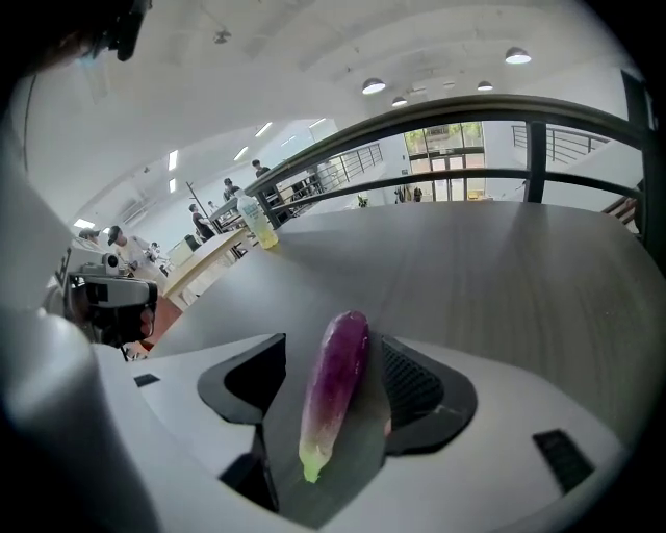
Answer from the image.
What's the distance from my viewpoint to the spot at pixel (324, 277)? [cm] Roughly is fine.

29 cm.

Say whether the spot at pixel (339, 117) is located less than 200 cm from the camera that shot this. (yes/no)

No.

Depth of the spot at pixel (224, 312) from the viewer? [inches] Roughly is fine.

12 in.

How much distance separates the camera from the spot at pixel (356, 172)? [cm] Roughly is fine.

494 cm.

